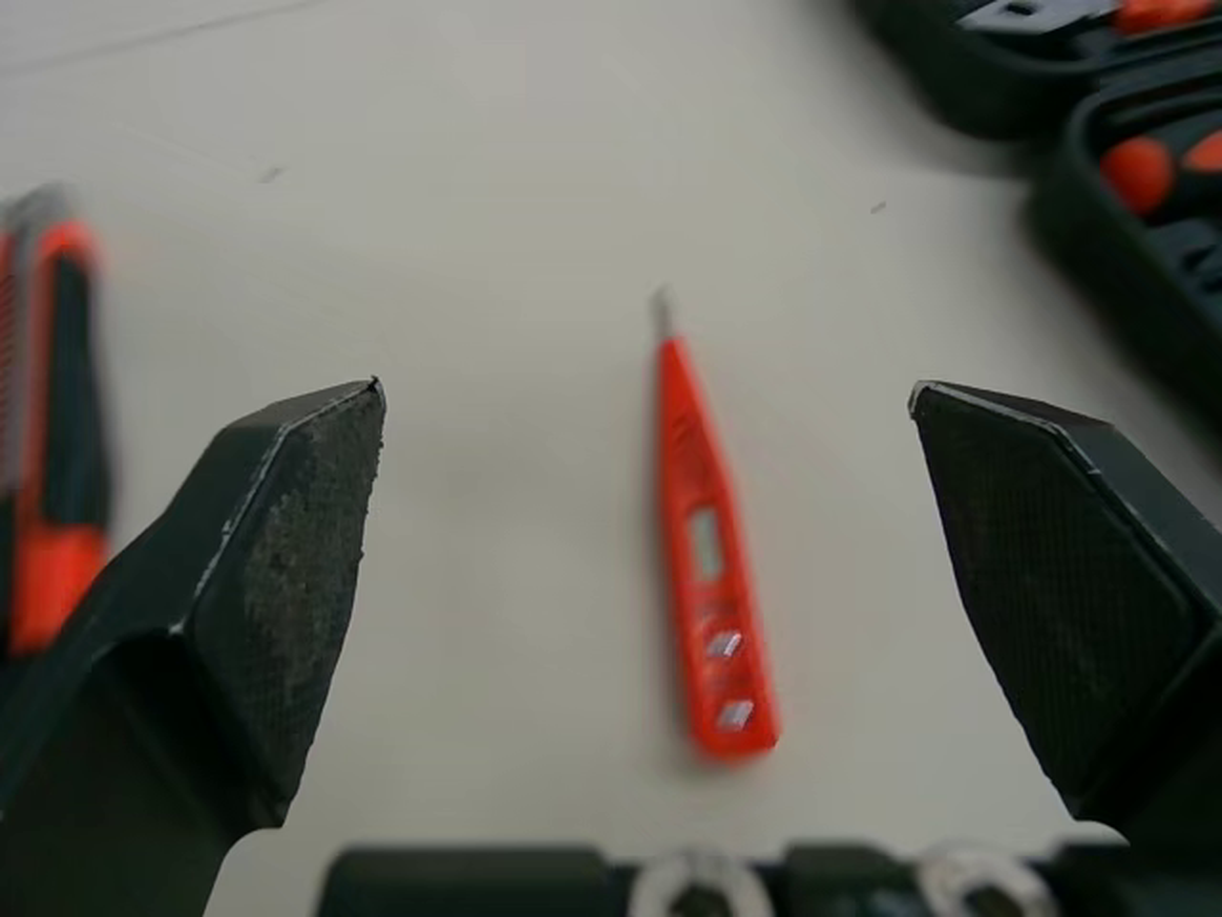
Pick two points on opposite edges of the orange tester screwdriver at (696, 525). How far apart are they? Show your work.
True size ≈ 1.7 cm
Endpoints: (662, 532), (735, 518)
Size in the image = √((735 − 662)² + (532 − 518)²) = 74 px
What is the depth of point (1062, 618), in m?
0.068
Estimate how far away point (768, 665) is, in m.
0.160
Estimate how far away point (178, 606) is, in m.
0.055
